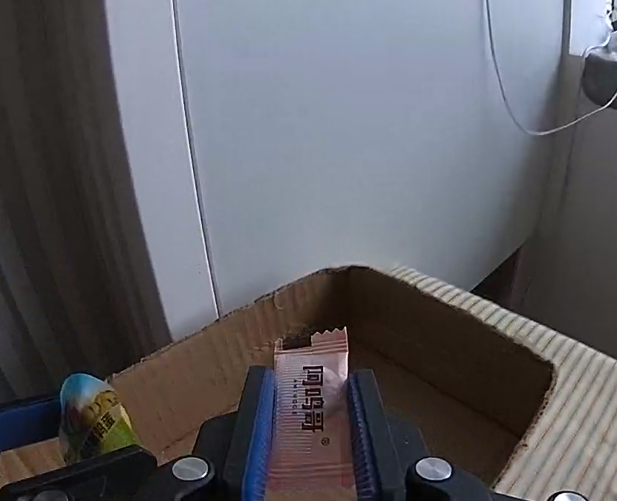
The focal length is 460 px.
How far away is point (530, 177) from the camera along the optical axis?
624mm

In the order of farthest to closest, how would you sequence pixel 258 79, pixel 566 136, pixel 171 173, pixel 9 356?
1. pixel 566 136
2. pixel 9 356
3. pixel 258 79
4. pixel 171 173

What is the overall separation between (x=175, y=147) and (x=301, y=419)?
0.163m

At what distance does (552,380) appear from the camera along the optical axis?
204mm

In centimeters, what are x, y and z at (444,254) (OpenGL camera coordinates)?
(15.6, -0.4, -51.2)

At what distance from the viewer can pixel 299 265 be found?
1.115 ft

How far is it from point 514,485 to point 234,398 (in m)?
0.181

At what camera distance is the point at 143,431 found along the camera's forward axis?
0.773 feet

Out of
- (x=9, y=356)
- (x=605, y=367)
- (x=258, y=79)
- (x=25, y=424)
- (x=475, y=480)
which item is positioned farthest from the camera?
(x=9, y=356)

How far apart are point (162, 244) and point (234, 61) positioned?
110 millimetres

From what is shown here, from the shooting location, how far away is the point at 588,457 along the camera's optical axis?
22.2 cm

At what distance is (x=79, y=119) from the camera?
26.5 cm

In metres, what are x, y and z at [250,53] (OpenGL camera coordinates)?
(-0.033, 0.114, -0.246)

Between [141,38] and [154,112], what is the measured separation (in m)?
0.039

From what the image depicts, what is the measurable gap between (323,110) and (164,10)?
137 mm

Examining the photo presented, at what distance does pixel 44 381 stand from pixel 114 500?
0.355 meters

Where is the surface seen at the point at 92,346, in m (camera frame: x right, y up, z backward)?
(-0.197, -0.086, -0.379)

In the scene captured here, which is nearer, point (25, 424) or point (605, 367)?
point (25, 424)

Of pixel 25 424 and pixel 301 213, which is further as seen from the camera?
pixel 301 213

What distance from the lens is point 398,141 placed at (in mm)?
374

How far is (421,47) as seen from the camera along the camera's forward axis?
35.2cm

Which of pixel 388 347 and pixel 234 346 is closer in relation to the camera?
pixel 234 346

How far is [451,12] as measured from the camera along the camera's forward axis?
0.365 m
